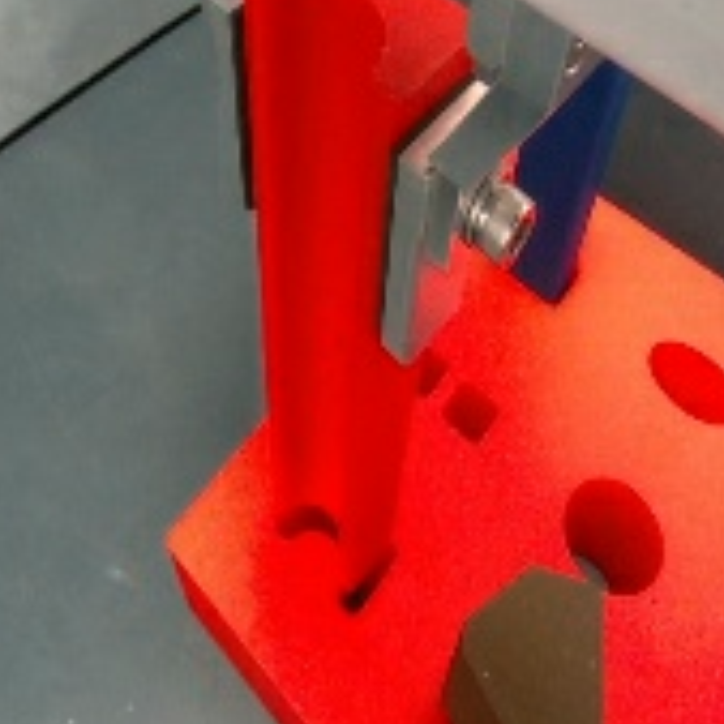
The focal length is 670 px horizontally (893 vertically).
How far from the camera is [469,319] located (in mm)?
295

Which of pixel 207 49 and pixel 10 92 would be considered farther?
pixel 207 49

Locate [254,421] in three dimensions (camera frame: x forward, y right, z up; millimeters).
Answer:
(326, -53, -22)

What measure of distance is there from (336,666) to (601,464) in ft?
0.388

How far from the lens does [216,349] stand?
34.5 centimetres

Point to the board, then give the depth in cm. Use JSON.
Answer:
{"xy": [374, 679], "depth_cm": 22.4}

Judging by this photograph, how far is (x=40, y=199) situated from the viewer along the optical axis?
1.282ft

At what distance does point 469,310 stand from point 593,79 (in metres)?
0.089

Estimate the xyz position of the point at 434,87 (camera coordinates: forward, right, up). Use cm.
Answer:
(11.5, 1.2, 3.5)

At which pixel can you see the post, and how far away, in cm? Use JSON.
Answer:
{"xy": [332, 293], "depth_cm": 17.8}

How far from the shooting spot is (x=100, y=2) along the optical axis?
0.440m

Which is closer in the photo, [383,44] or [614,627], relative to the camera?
[383,44]

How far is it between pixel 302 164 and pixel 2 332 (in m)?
0.265

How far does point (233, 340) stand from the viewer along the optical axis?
0.348 metres

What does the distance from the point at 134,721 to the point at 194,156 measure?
0.833 ft

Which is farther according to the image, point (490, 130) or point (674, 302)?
point (674, 302)

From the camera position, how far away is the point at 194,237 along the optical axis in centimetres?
38.0

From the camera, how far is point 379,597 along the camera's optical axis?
9.34 inches

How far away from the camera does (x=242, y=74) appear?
140mm
